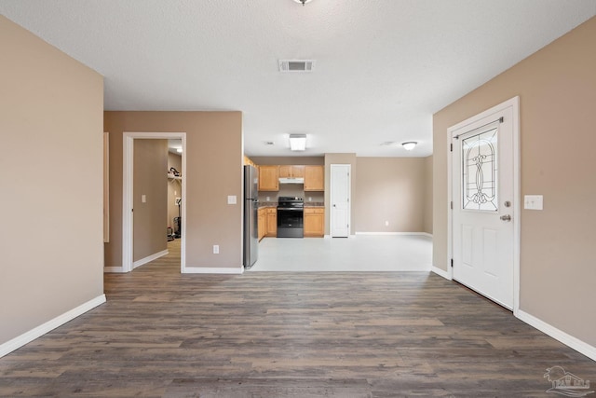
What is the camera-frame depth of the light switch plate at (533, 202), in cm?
213.9
